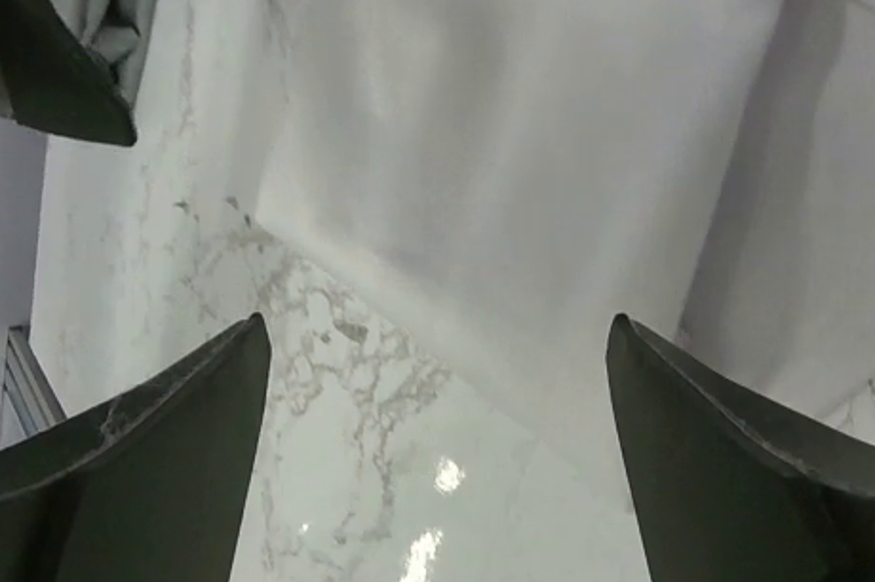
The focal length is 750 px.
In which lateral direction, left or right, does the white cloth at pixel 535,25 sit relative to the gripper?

Right.

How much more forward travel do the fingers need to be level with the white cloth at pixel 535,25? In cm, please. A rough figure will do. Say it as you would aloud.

Eleven centimetres.

